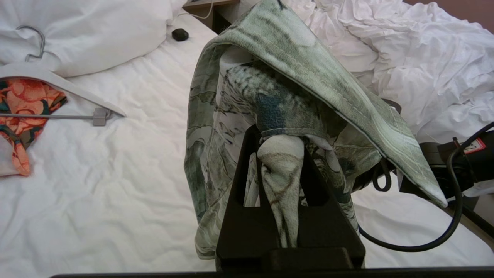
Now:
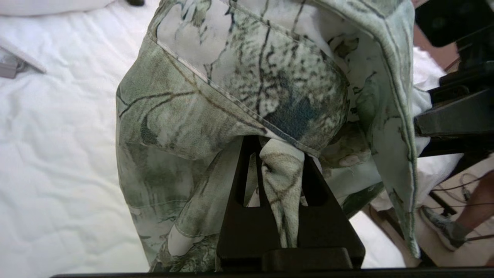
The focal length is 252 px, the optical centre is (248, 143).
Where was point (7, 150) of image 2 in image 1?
[115, 187]
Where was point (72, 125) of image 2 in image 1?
[156, 158]
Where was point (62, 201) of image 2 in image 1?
[164, 226]
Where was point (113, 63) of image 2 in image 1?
[175, 97]
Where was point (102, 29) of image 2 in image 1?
[160, 68]
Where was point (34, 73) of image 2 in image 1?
[118, 119]
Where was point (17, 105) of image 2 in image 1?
[112, 148]
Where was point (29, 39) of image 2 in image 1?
[108, 90]
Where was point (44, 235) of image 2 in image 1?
[158, 256]
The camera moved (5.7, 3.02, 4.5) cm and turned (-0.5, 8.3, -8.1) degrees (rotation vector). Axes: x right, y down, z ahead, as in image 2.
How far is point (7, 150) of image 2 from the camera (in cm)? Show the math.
Match in image 1: (115, 187)
Lens distortion: small
With the camera's turn undone = (115, 187) rotated by (0.5, -8.3, 8.1) degrees = (59, 165)
Shift in x = 59 - 7 = 52 px
Pixels from centre = 59 - 248 = -189 px
Depth = (focal length * move right - pixels from centre * move ahead) / shift = (252 * 5.7 - (-189) * 4.5) / 52 = (1436.4 - (-850.5)) / 52 = 2286.9 / 52 = 44.0 cm
